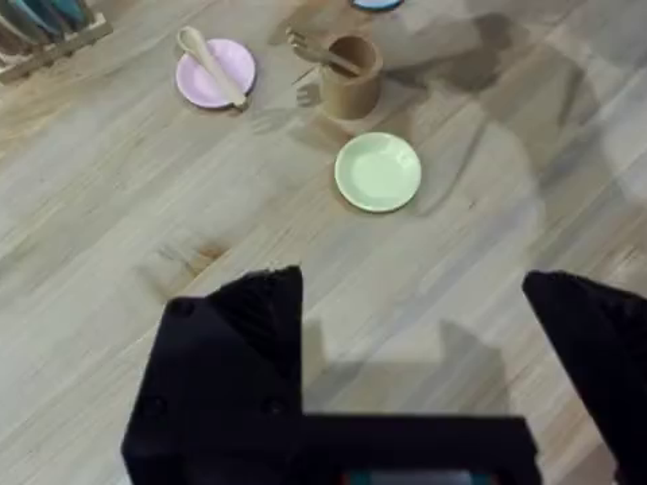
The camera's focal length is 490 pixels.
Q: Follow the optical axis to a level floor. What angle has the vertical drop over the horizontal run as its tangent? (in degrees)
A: 73
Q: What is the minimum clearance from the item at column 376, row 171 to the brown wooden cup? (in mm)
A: 22
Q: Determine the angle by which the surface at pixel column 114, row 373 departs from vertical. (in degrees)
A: 90
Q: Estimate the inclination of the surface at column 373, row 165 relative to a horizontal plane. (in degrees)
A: 2
